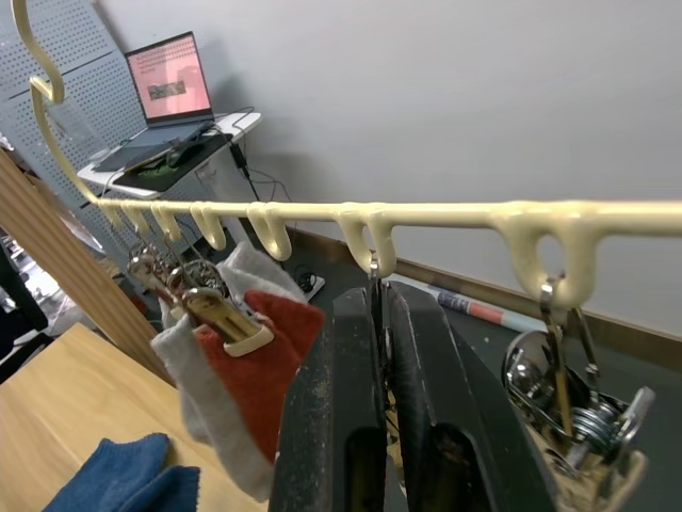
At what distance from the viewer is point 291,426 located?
0.06 metres

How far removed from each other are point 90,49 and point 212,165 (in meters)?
0.67

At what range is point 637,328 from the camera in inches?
36.46

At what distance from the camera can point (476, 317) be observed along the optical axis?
1168mm

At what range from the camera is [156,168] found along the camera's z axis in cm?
104.8

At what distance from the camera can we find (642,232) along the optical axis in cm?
7.4

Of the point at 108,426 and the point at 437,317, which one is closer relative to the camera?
the point at 437,317

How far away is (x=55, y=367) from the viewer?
50.5 centimetres

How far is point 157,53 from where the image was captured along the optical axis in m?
1.19

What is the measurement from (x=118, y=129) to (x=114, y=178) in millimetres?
471

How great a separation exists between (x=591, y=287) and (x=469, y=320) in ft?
3.79

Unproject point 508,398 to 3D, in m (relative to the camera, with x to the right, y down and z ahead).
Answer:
(0.026, 0.022, 0.064)

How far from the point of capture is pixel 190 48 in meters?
1.10

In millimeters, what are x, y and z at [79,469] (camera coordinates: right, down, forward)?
(-230, 190, 362)

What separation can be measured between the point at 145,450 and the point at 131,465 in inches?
0.59

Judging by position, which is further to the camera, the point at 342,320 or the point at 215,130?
the point at 215,130

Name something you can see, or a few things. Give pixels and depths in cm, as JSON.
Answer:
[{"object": "hanging clip", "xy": [375, 280], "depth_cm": 9.6}]

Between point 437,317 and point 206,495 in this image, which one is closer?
point 437,317
